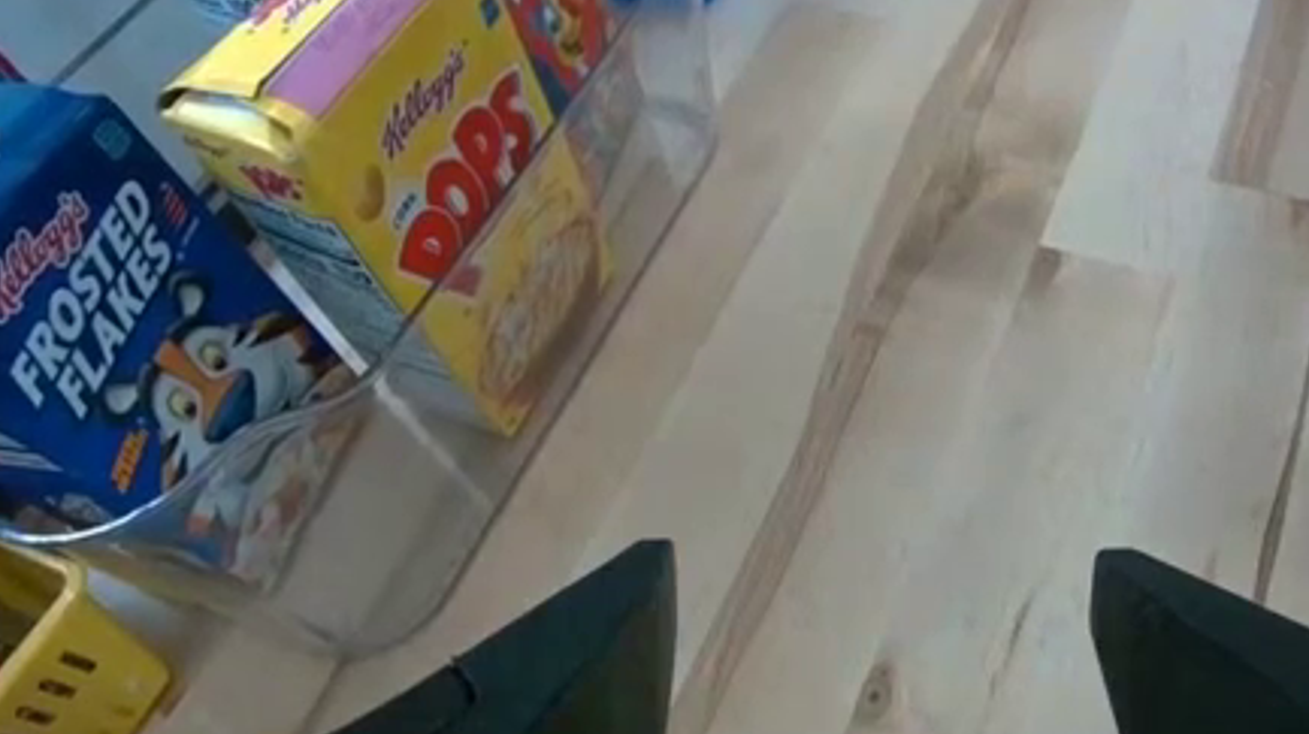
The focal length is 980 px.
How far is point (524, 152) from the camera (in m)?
0.263
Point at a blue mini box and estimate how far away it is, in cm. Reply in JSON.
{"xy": [68, 333], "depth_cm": 21.4}
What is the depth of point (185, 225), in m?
0.237
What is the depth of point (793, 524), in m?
0.277
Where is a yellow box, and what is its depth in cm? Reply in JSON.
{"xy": [361, 116], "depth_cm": 21.1}
